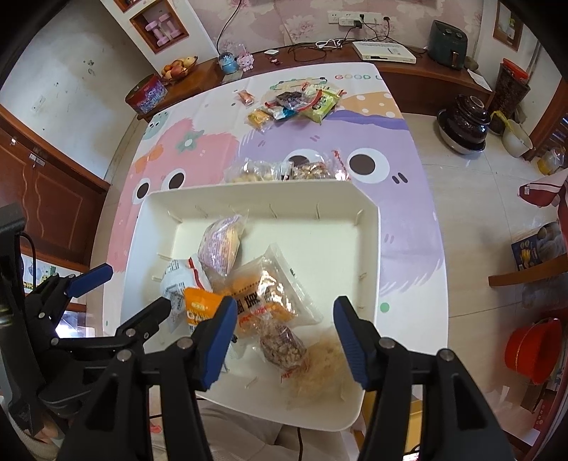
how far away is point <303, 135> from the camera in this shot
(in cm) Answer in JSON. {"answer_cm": 33.4}
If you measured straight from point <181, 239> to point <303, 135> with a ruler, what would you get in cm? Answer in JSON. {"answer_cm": 26.8}
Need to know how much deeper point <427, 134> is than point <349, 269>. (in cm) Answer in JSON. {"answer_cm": 71.3}
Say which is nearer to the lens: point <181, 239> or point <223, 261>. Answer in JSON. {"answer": "point <223, 261>"}
